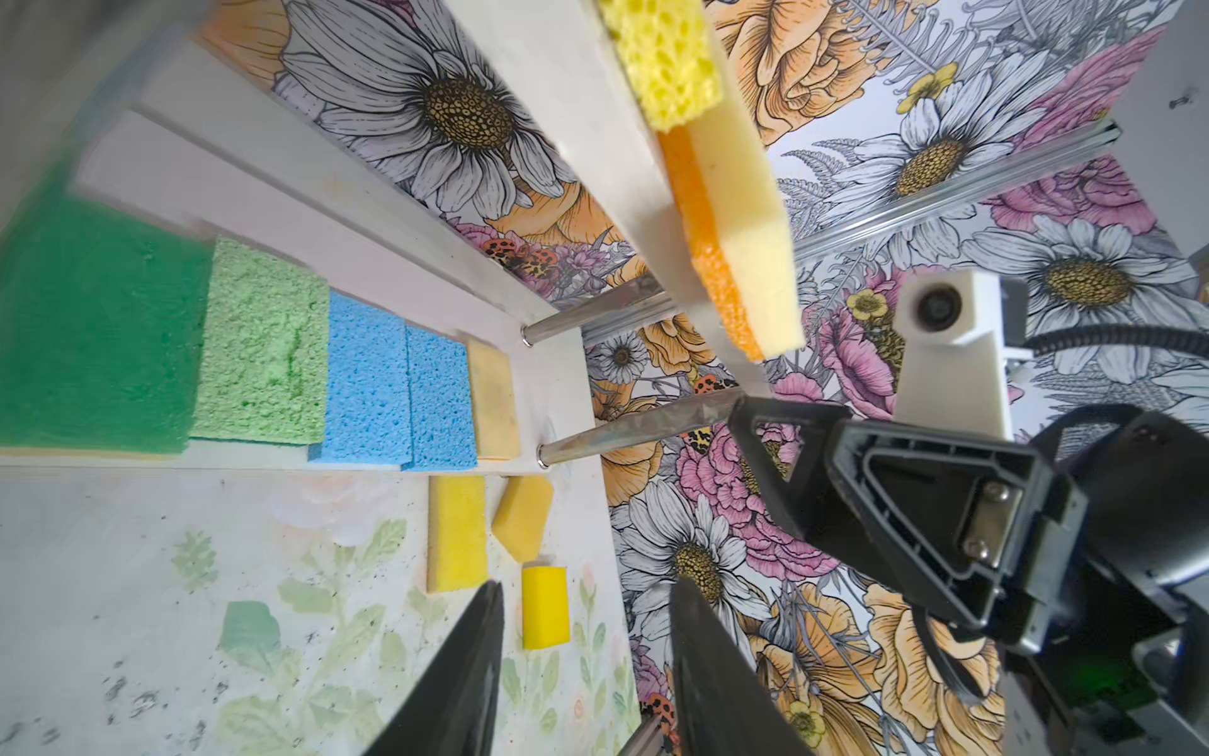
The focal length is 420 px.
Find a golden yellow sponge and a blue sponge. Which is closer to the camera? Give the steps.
Golden yellow sponge: pixel (661, 33), depth ≈ 7.9 cm
Blue sponge: pixel (438, 368), depth ≈ 40.0 cm
Depths: 7.9 < 40.0
Closer to the camera: golden yellow sponge
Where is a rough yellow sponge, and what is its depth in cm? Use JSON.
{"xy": [455, 492], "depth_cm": 46.3}
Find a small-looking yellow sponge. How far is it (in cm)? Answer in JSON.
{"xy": [518, 526], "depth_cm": 53.7}
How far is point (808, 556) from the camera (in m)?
0.74
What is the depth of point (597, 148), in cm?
8.4
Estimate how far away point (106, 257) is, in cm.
20.8
